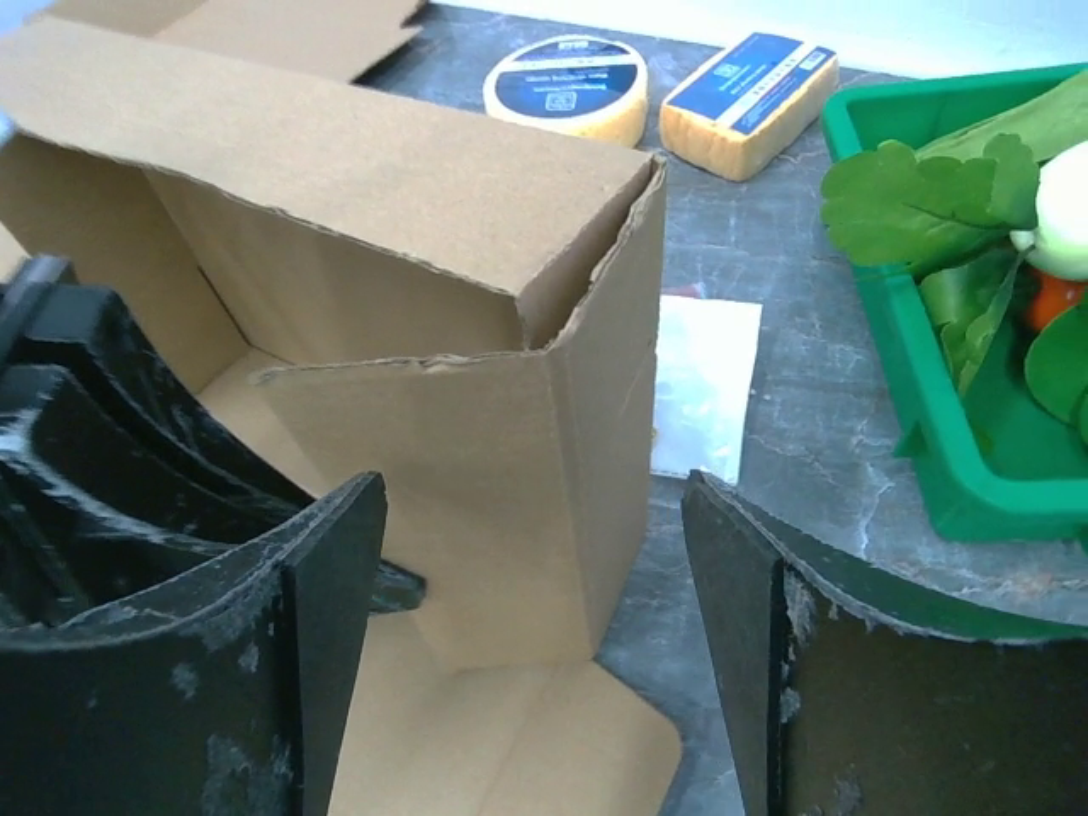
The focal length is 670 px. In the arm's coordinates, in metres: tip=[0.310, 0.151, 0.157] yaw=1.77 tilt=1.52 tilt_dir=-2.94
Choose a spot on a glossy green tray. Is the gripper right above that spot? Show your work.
Glossy green tray: at (1037, 492)
Spot straight below the gripper: (559, 591)
Error right in the picture ≈ 0.157 m
Error up in the picture ≈ 0.030 m
Picture right, in the arm's axes = (cos(yaw), sin(yaw)) = (cos(1.77), sin(1.77)) = (-0.198, 0.980)
Picture up, in the arm's axes = (-sin(yaw), cos(yaw)) = (-0.980, -0.198)
Move = error right * picture right + error up * picture up = 0.157 * (-0.198, 0.980) + 0.030 * (-0.980, -0.198) = (-0.060, 0.148) m
Target = tip + move = (0.310, 0.151) + (-0.060, 0.148) = (0.250, 0.299) m
Length of the move = sqrt((-0.060)^2 + 0.148^2) = 0.160 m
Lined up (within 0.02 m)? 0.160 >= 0.02, so no
